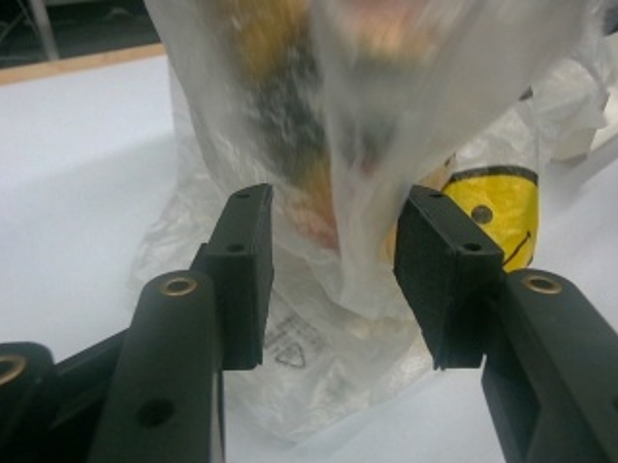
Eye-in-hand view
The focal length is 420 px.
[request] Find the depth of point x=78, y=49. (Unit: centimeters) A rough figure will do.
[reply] Approx. 167 cm
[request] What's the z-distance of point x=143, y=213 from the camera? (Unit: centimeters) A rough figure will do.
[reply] Approx. 29 cm
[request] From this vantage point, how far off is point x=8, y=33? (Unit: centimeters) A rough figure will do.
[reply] Approx. 162 cm
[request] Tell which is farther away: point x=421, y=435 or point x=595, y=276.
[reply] Point x=595, y=276
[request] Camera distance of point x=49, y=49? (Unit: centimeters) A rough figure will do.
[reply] Approx. 146 cm
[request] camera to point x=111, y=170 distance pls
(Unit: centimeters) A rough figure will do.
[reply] Approx. 31 cm
